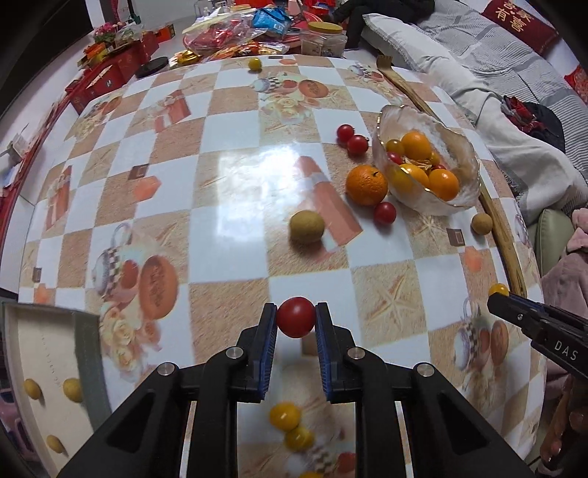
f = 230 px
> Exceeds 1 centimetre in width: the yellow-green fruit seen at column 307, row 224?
yes
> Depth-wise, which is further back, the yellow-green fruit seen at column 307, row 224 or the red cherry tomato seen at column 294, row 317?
The yellow-green fruit is the farther one.
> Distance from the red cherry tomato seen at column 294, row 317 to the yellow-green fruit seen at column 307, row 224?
I get 7.4 centimetres.
